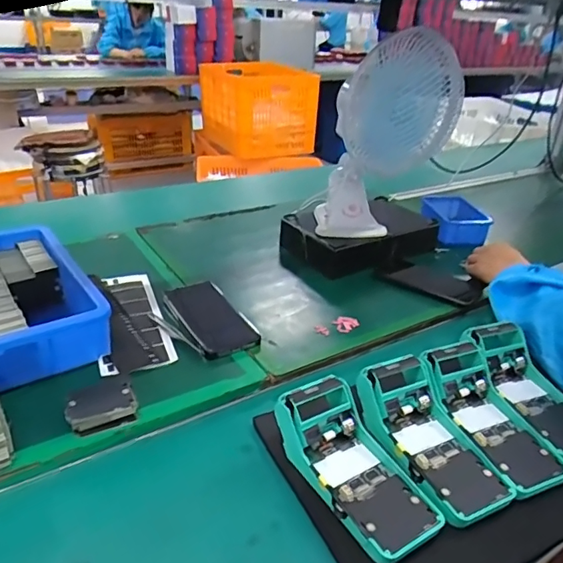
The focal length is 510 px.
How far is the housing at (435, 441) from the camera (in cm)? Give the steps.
Endpoints: (373, 365), (484, 517)
True span ≈ 19.3 cm
Span in pixels = √((484 - 373)² + (517 - 365)²) = 188 px
Depth = focal length × true span / span in pixels = 510 × 19.3 / 188 = 52.4 cm
